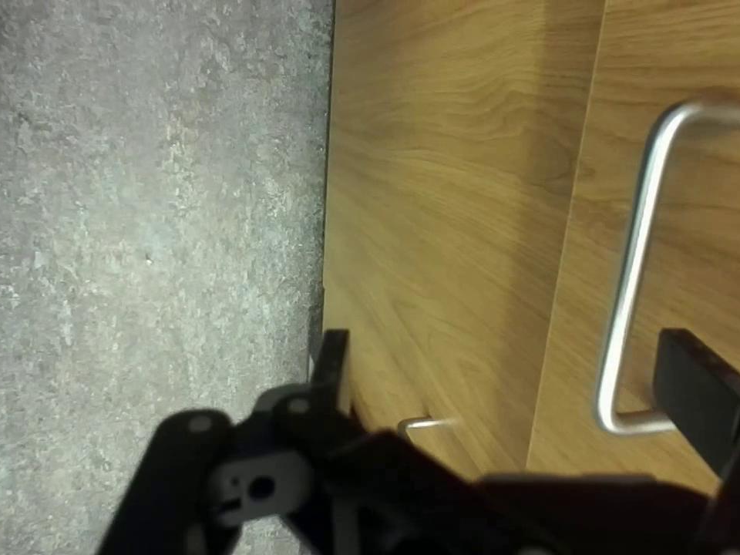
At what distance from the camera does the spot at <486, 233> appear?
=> 340 millimeters
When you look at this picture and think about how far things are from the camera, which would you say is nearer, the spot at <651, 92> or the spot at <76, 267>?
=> The spot at <651, 92>
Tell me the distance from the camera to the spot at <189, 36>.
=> 795 millimeters
